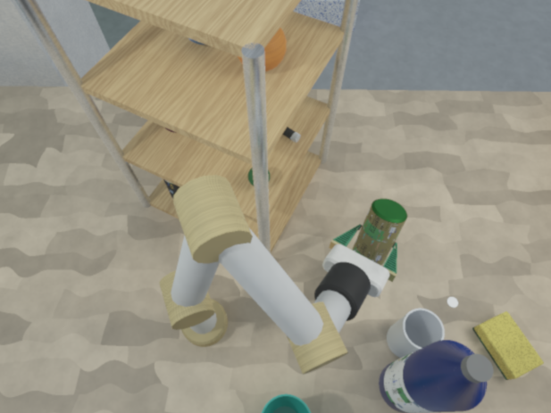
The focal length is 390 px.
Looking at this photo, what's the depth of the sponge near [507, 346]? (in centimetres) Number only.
72.9
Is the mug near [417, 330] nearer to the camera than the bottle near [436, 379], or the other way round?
bottle
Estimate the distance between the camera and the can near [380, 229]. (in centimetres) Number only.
69.1
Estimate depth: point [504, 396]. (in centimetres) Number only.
72.0
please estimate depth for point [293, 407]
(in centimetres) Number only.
68.9
